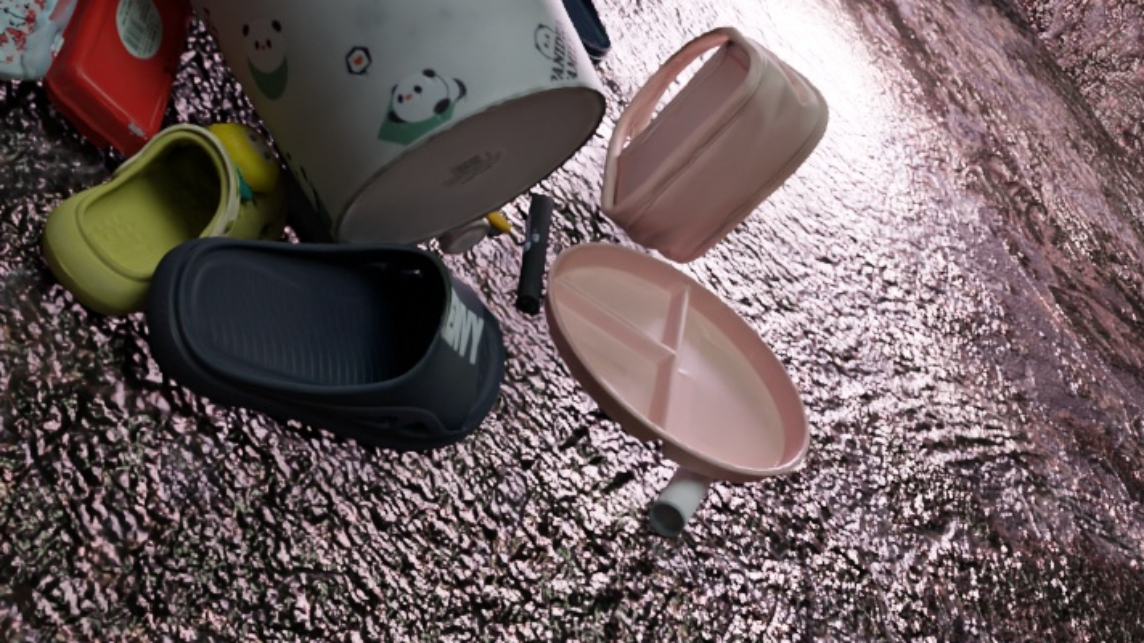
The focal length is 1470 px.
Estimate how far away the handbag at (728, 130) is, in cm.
128.6
